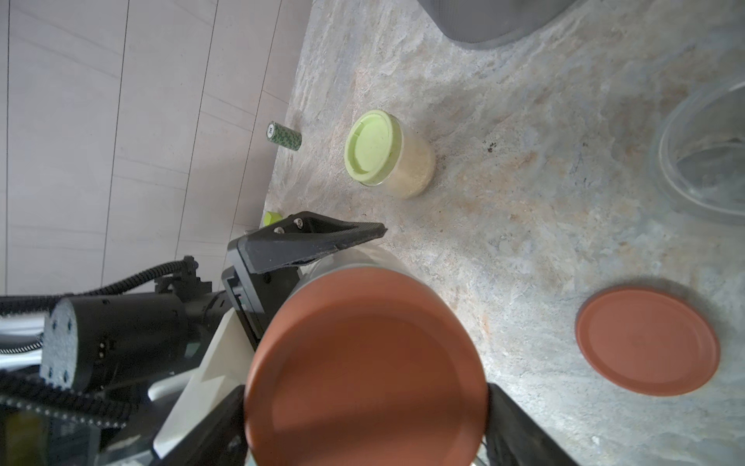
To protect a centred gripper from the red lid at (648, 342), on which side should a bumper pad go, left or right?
right
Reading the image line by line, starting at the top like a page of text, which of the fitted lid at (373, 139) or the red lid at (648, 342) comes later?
the red lid
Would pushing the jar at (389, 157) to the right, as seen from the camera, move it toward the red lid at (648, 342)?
yes
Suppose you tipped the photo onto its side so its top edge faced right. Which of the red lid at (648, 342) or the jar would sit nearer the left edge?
the red lid
